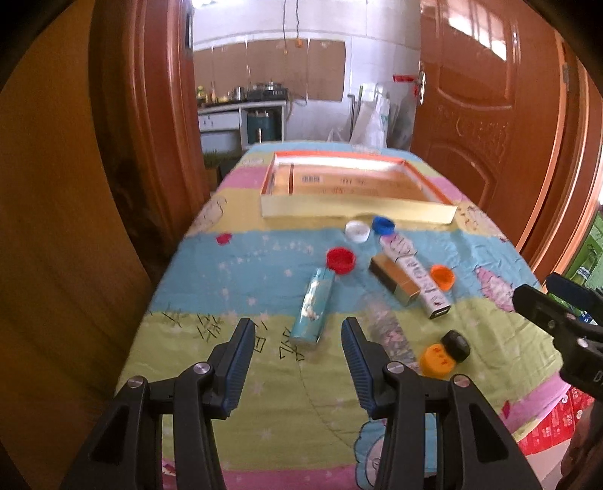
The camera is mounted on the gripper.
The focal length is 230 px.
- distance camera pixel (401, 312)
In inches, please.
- 7.7in
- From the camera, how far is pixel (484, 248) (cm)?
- 27.1cm
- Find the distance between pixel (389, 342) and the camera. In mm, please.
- 156mm
